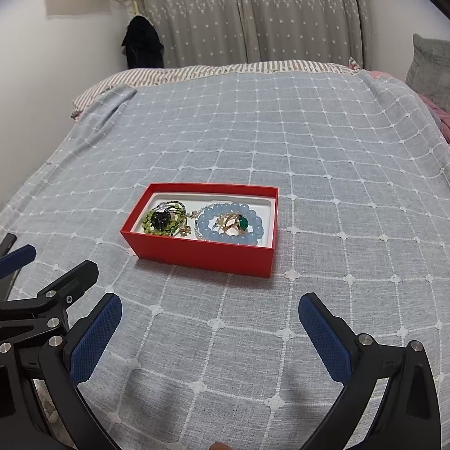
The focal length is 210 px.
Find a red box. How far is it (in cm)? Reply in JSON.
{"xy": [232, 258], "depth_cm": 22.2}
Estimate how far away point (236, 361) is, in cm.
17.4
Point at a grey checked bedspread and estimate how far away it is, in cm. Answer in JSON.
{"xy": [209, 357], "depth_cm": 18.2}
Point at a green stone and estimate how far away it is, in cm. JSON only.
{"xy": [244, 222], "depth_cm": 23.2}
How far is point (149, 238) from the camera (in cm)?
23.6
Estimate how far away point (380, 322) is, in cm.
16.1
